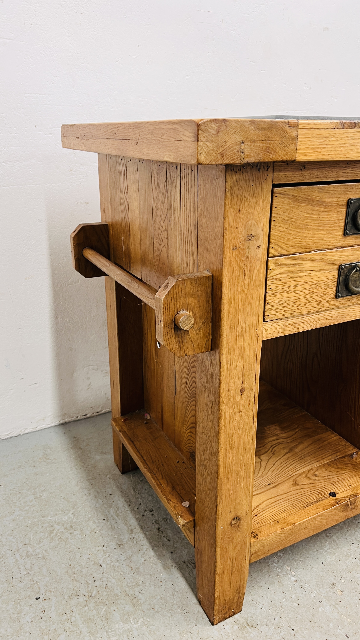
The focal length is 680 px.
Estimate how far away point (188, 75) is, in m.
1.90
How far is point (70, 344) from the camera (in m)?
1.94
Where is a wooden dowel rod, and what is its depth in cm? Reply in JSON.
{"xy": [121, 276], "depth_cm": 130.2}
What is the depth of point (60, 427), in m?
1.97
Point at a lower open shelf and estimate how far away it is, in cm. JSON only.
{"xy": [161, 467], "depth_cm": 145.5}
